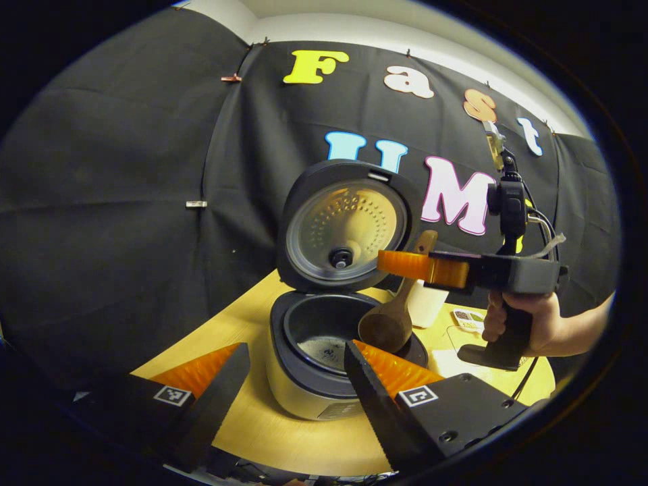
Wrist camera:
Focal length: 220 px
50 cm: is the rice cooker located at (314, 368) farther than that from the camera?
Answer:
No.
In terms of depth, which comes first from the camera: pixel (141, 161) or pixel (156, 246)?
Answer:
Pixel (141, 161).
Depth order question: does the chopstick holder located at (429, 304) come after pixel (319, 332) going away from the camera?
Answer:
Yes.
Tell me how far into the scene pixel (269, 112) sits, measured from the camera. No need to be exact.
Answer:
~76 cm.
